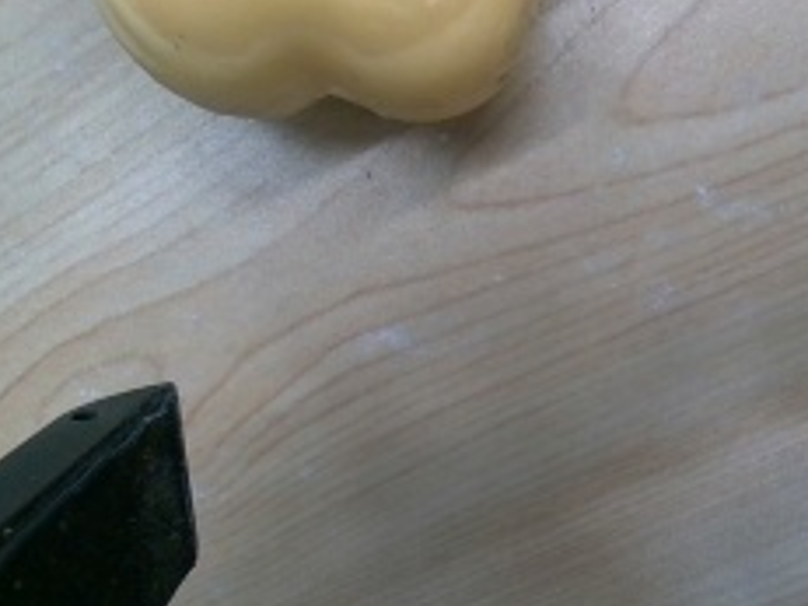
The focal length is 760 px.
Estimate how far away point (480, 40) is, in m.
0.083
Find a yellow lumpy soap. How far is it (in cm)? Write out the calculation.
Position in the image: (323, 40)
Edges: (127, 50), (519, 50)
Size in the image = 519 - 127 = 392 px
True size ≈ 4.5 cm
Depth = focal length × true size / size in the image = 760 × 4.5 / 392 = 8.7 cm
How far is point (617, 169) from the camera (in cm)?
11.3
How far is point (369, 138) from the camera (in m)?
0.114
